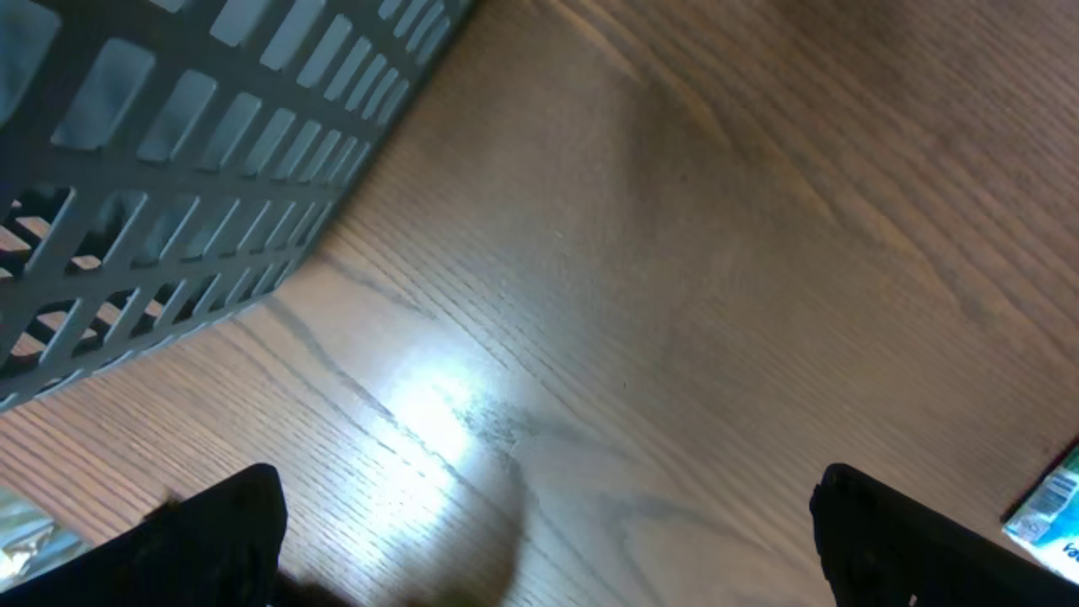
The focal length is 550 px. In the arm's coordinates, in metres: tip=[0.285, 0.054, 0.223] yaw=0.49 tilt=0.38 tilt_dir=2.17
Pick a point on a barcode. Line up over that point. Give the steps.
Barcode: pixel (1042, 503)
Spot straight below the gripper: (557, 330)
Error right in the image ≈ 0.276 m
Error up in the image ≈ -0.092 m
Image right, in the arm's axes = (cos(yaw), sin(yaw)) = (cos(0.49), sin(0.49)) = (0.882, 0.471)
Image up, in the arm's axes = (-sin(yaw), cos(yaw)) = (-0.471, 0.882)
Move = error right × image right + error up × image up = 0.276 × (0.882, 0.471) + (-0.092) × (-0.471, 0.882) = (0.287, 0.049) m
Goal = tip + move = (0.285, 0.054) + (0.287, 0.049) = (0.572, 0.103) m
Length of the move = √(0.287² + 0.049²) = 0.291 m
Lined up to begin with (within 0.02 m)? 0.291 ≥ 0.02, so no
